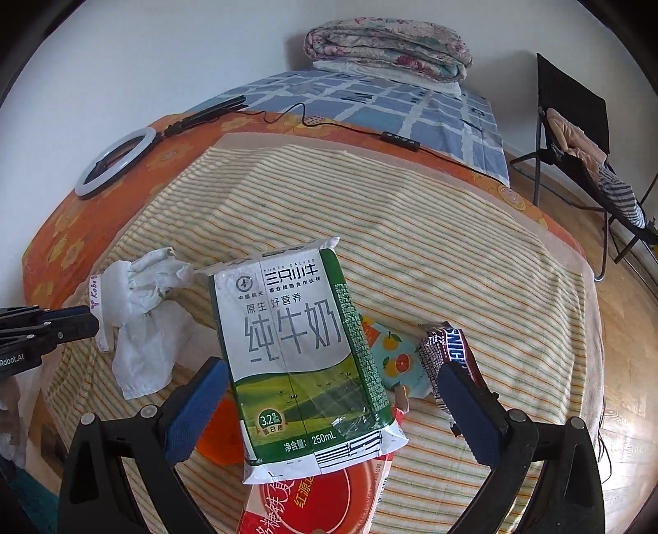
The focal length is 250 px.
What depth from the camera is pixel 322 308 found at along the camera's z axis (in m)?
0.133

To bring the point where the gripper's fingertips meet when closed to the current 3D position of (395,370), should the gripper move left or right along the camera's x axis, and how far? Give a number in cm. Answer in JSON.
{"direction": "right", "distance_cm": 4.3}

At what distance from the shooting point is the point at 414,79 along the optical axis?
761 millimetres

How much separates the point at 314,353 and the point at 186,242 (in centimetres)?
18.8

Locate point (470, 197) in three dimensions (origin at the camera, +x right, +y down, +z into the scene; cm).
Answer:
(17.3, -10.9, 26.6)

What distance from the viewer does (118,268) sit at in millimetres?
143

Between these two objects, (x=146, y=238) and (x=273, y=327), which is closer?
(x=273, y=327)

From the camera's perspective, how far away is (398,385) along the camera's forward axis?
161mm

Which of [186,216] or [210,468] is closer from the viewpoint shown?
[210,468]

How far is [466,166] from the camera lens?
36.1 cm

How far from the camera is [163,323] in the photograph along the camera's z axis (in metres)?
0.151

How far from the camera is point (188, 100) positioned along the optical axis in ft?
1.974

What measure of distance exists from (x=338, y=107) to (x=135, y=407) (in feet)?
2.297

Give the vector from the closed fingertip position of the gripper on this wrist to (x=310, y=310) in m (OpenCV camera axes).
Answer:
(-0.012, -0.023, 0.003)

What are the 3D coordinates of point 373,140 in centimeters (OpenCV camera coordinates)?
(7.1, -24.6, 37.5)

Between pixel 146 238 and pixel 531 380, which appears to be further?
pixel 146 238

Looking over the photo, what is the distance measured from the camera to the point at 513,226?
250 mm

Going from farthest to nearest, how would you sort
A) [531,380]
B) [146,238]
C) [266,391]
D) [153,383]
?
1. [146,238]
2. [531,380]
3. [153,383]
4. [266,391]

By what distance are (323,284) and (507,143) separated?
5.519 feet

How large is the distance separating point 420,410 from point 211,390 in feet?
0.458

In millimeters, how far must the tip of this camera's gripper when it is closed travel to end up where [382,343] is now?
56

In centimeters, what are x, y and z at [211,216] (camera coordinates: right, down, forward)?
(-12.8, -7.3, 24.1)

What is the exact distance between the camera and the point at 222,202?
25.1 centimetres

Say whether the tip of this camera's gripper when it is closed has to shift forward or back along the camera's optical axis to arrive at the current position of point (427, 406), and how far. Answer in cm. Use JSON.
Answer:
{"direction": "forward", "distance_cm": 2.9}

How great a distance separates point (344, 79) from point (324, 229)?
913 millimetres

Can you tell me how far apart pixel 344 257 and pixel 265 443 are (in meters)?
0.161

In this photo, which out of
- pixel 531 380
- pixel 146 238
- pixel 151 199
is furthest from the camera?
pixel 151 199
